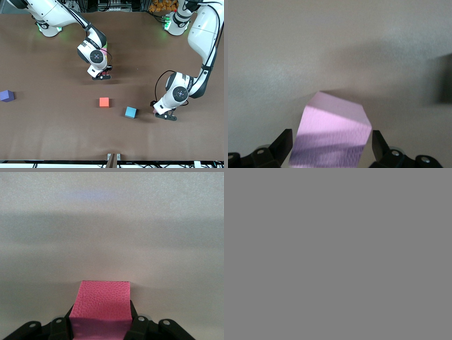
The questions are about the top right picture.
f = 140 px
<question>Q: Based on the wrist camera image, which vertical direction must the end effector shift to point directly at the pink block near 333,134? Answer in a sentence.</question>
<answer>To line up on the pink block near 333,134, the camera view shows the gripper should go up.</answer>
